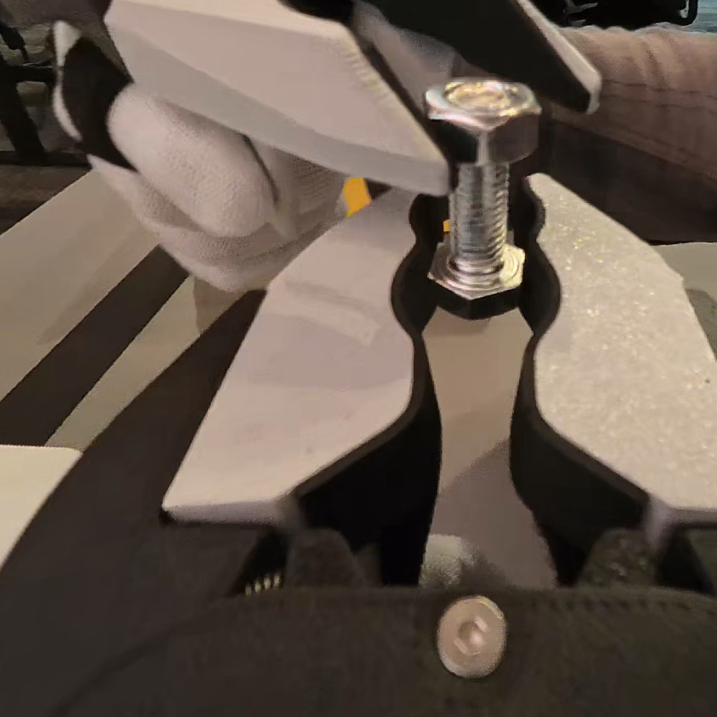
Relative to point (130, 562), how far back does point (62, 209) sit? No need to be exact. About 50 cm
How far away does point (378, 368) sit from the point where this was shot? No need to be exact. About 8 cm
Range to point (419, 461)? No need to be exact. About 8 cm
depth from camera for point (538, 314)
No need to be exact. About 9 cm
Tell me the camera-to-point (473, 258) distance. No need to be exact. About 9 cm
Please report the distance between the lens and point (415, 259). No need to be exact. About 10 cm
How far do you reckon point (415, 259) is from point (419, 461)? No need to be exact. About 4 cm
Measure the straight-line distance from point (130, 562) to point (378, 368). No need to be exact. About 3 cm
